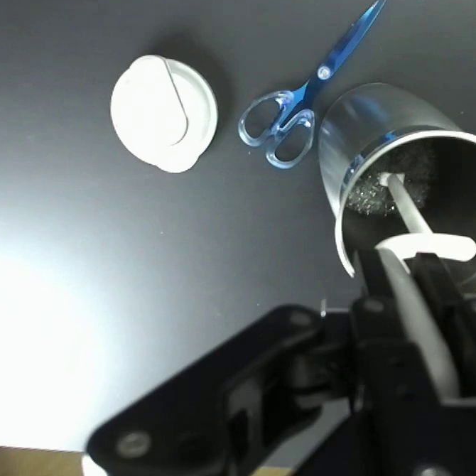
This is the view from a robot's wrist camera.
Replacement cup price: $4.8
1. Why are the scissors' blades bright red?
They aren't red; they're blue.
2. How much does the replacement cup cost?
$4.8
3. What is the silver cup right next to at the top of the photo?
The silver cup is right next to a pair of scissors.
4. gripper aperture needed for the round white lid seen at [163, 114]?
8.8 centimetres
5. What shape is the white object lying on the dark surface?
The white object is round, like a disc.
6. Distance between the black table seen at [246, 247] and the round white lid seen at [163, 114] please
13.9 centimetres
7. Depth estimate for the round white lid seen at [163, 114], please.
42.9 centimetres
